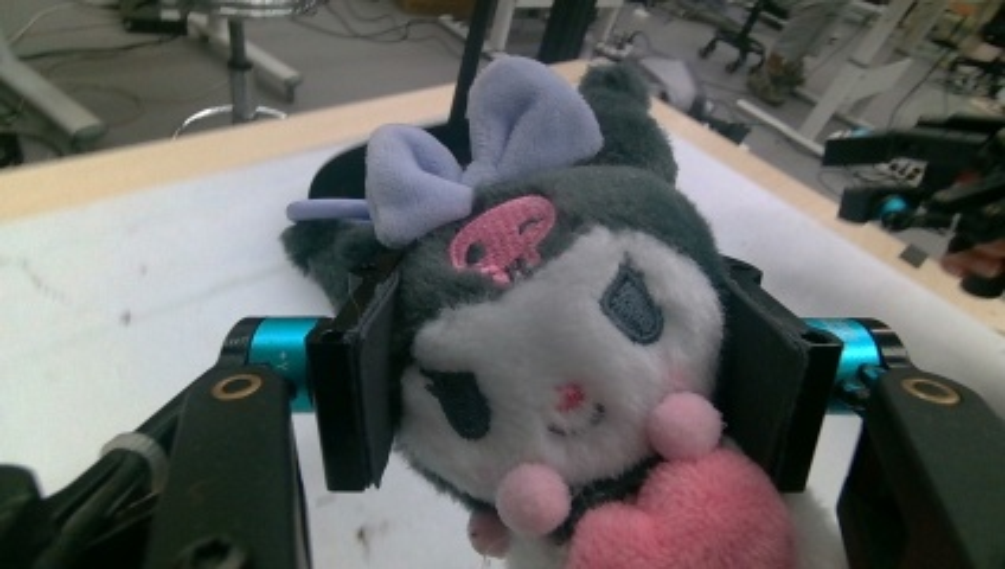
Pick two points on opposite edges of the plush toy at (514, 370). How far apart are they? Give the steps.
Real size ~ 6.2 cm
Opposite edges: (401, 422), (726, 276)
Apparent size = sqrt((726 - 401)**2 + (422 - 276)**2) = 356 px
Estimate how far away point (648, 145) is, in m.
0.110
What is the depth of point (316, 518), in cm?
20.4
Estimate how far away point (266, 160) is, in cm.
35.6
